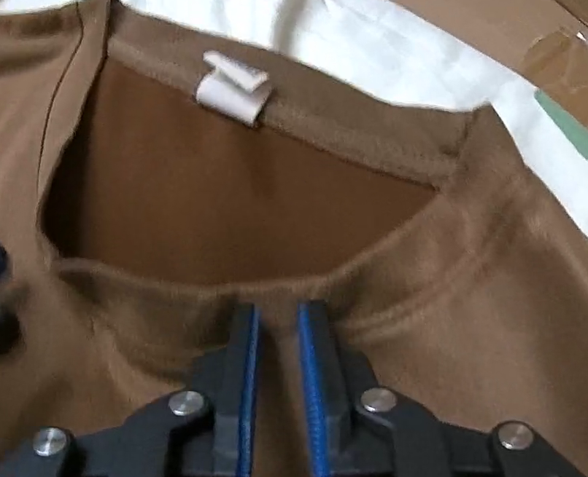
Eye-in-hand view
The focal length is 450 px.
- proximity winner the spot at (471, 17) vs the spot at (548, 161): the spot at (548, 161)
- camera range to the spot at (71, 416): 10.9 cm
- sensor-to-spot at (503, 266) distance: 11.6 cm
